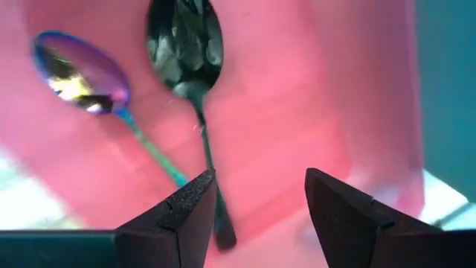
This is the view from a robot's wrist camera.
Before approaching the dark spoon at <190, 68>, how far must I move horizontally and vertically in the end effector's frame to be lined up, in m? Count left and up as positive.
0.04, 0.04

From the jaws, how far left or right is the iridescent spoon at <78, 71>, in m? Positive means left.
0.09

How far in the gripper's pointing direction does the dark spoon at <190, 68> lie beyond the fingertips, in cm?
5

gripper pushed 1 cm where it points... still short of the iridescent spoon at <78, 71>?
yes

